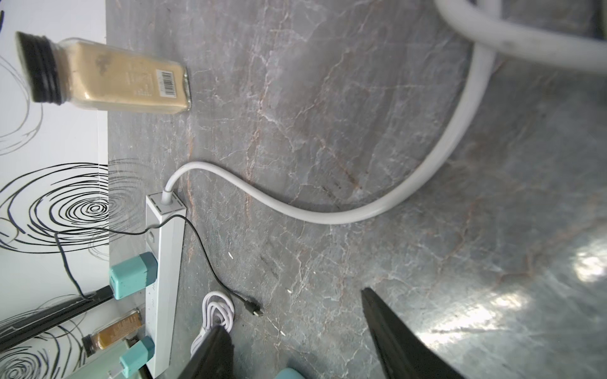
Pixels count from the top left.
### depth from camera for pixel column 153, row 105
Around 8.1 inches.

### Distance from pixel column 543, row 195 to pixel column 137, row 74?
Around 11.3 inches.

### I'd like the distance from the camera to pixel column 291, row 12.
Around 5.9 inches.

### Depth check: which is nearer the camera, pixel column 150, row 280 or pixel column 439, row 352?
Pixel column 439, row 352.

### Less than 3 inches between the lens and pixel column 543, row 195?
Nope.

